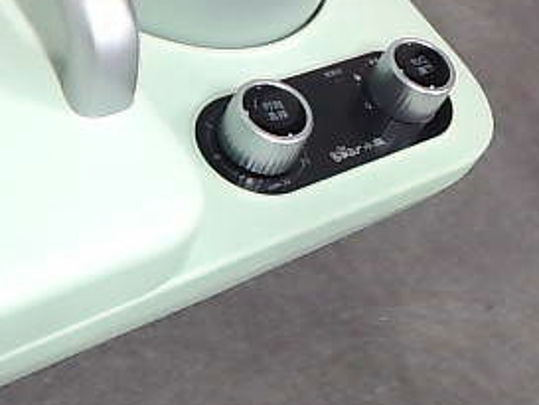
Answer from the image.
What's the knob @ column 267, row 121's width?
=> 33 mm.
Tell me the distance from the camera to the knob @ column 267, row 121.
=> 346 mm.
